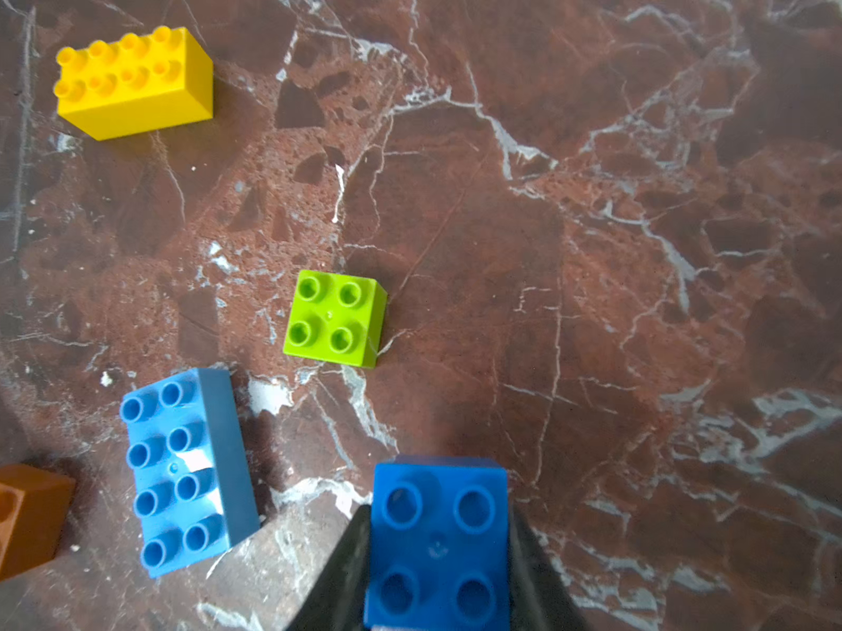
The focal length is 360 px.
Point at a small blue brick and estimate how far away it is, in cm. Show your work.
Position in the image: (438, 518)
Endpoints: (370, 542), (507, 545)
Size in the image = sqrt((507 - 370)^2 + (545 - 542)^2) = 137 px
Actual size: about 3.1 cm
Distance from the camera = focal length * actual size / size in the image = 360 * 3.1 / 137 = 8.1 cm
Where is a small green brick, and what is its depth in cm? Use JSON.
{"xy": [336, 316], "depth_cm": 13.6}
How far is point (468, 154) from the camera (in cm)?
16.3
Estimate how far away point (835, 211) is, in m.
0.143
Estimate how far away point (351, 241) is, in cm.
16.1
